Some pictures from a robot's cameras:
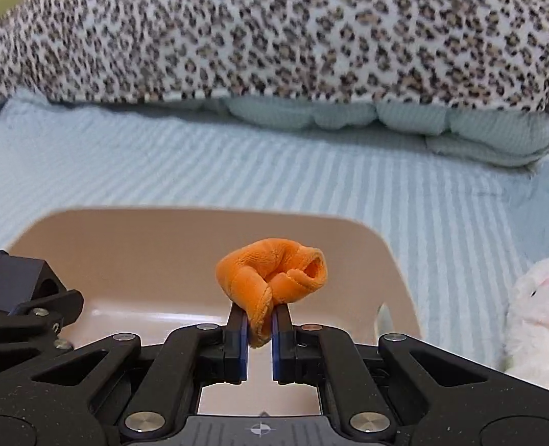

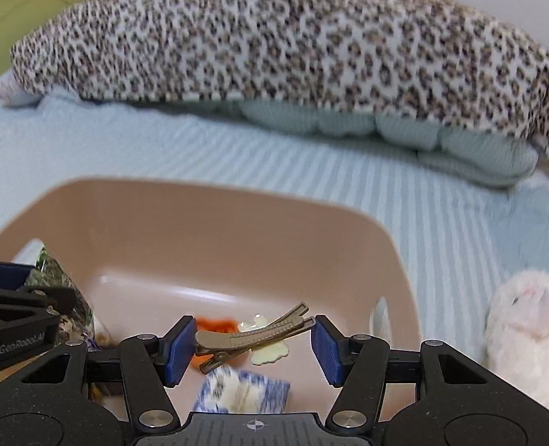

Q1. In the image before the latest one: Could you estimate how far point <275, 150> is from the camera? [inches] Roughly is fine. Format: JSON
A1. {"result_in": 25}

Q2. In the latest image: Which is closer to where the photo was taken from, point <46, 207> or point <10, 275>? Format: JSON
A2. {"result": "point <10, 275>"}

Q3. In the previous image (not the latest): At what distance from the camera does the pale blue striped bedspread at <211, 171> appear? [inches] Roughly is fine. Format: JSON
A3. {"result_in": 23}

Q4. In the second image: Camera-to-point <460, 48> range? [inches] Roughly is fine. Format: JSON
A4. {"result_in": 18}

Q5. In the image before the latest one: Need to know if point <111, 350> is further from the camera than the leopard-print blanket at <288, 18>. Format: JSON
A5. {"result": false}

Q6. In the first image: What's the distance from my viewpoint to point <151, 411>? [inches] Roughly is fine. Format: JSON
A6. {"result_in": 2}

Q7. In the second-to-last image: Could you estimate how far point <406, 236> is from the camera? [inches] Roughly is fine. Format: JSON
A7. {"result_in": 18}

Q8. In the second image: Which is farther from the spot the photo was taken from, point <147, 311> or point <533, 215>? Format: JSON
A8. {"result": "point <533, 215>"}

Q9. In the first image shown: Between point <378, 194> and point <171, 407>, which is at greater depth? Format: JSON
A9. {"result": "point <378, 194>"}

